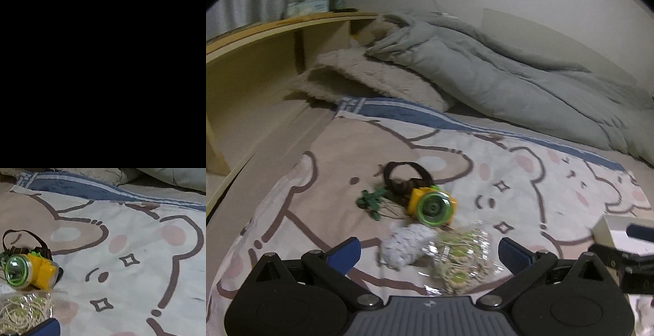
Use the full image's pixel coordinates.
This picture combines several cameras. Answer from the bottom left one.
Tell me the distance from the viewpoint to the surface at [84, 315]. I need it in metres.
0.324 m
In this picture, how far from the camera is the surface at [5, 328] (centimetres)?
28.2 cm
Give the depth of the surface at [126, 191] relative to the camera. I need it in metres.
0.589 m
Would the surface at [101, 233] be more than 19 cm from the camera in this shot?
yep
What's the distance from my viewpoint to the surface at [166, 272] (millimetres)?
363 mm
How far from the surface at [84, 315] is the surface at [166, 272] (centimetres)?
14.4 cm
